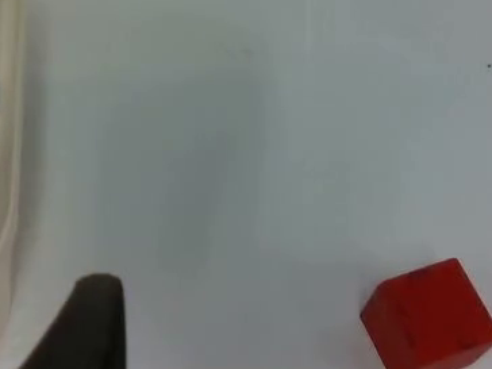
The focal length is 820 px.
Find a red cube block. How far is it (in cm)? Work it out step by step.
Position in the image: (430, 322)
Edges: (375, 348), (479, 296)
Span in pixels = √((479 − 375)² + (348 − 296)²) = 116 px
Real span ≈ 6.8 cm
Distance = focal length × real span / span in pixels = 820 × 6.8 / 116 = 48.1 cm
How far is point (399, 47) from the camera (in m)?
0.629
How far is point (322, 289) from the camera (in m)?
0.514
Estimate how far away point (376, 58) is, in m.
0.622
